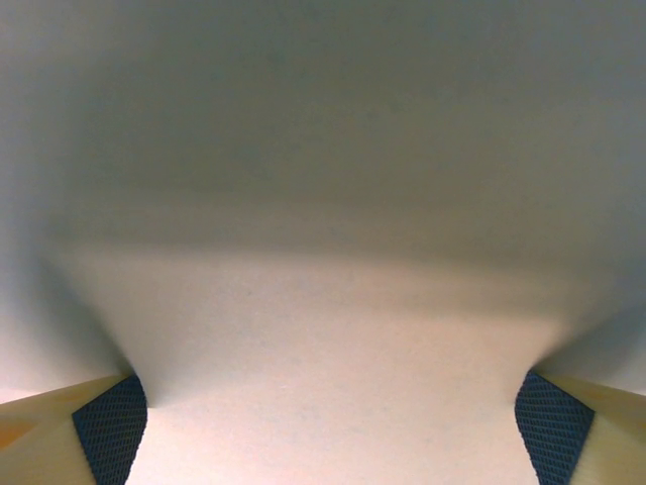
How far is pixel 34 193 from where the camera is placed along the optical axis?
0.066 metres

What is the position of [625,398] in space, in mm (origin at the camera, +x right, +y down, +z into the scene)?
(57, 29, 74)

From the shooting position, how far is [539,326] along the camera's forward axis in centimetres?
8.2

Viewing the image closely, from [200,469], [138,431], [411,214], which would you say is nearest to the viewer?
[411,214]

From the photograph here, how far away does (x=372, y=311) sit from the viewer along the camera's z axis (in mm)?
79

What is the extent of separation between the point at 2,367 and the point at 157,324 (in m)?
0.041

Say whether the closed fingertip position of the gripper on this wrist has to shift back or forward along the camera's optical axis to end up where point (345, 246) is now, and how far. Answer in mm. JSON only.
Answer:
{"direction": "back", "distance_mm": 22}

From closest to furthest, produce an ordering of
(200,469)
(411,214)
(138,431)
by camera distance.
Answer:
1. (411,214)
2. (138,431)
3. (200,469)

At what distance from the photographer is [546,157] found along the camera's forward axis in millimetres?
62

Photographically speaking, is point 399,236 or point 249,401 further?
point 249,401

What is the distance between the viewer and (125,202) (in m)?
0.066

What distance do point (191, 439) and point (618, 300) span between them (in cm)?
10.6

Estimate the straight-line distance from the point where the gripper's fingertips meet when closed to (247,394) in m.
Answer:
0.020

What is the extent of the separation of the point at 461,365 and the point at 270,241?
0.052m

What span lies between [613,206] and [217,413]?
0.096m

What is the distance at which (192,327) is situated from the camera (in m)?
0.082

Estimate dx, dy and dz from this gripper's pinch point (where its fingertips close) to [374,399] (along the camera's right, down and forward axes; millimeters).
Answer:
(11, 2, 2)

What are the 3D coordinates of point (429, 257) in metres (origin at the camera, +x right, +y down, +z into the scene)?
(0.019, 0.002, 0.072)

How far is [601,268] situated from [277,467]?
3.79 inches

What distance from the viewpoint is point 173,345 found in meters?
0.085

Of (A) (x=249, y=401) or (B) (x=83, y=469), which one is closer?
(B) (x=83, y=469)

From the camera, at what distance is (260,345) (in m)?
0.085

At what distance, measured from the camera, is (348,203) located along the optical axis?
6.6cm

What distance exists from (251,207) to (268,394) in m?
0.050

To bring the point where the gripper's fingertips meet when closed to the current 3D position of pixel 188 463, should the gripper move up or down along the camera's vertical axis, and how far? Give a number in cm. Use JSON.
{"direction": "down", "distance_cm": 2.7}

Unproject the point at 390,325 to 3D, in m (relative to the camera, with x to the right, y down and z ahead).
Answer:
(0.014, 0.016, 0.082)
